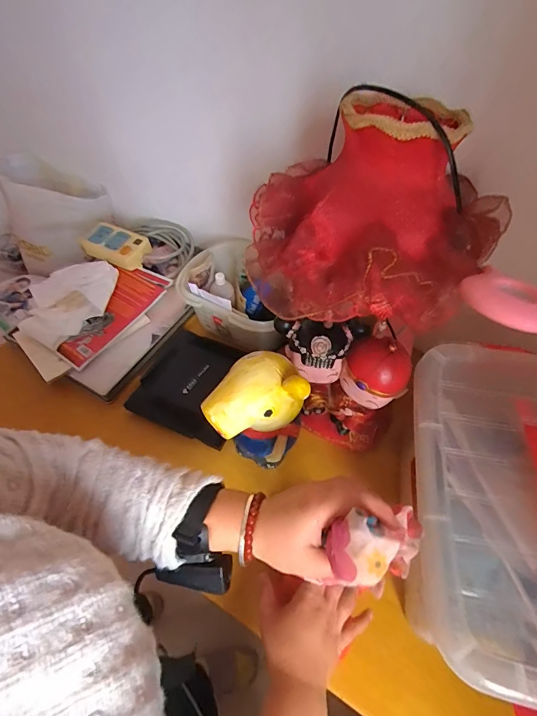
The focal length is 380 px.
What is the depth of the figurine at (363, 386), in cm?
50.0
